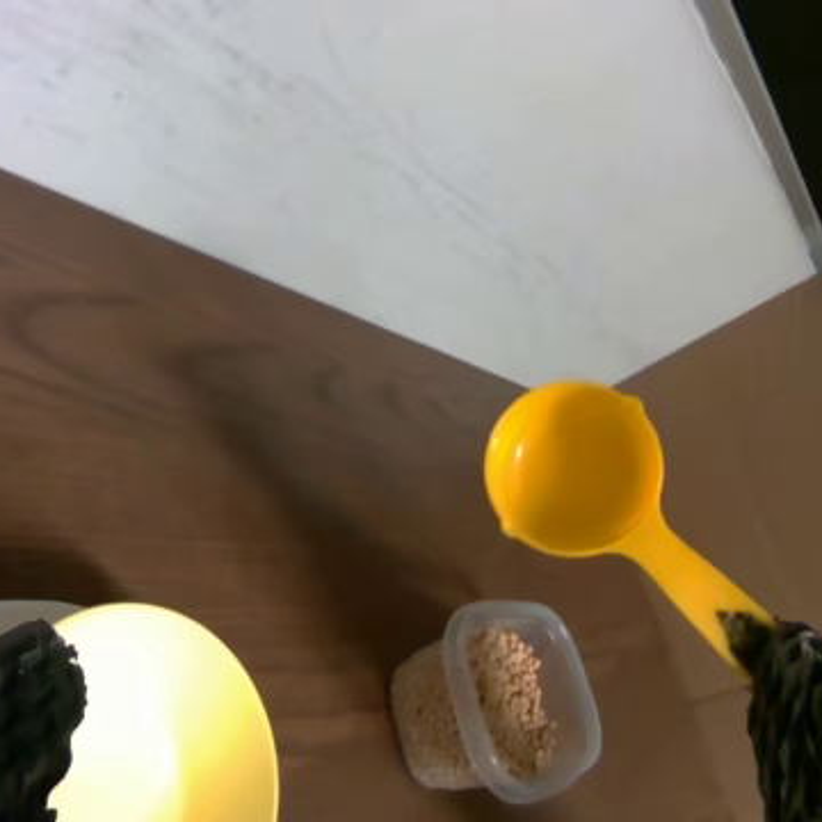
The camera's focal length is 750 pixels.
Prompt: For the pale yellow bowl seen at 174,734, what's the left/right correction for the gripper?
A. right by 97 millimeters
B. left by 97 millimeters
Response: B

Prompt: Lateral offset, tool tip to the scoop seen at 574,453?
A. right by 56 millimeters
B. left by 56 millimeters
Response: A

